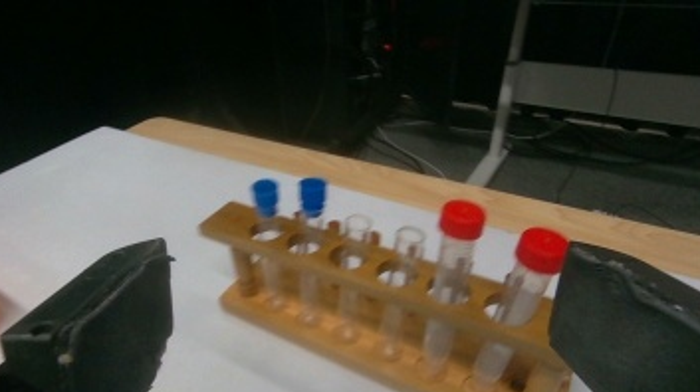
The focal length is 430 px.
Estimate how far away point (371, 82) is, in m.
1.89
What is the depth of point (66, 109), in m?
1.16
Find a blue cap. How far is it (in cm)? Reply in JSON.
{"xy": [312, 185], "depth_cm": 24.5}
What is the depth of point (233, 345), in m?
0.32
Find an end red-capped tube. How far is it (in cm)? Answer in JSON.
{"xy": [544, 244], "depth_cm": 18.2}
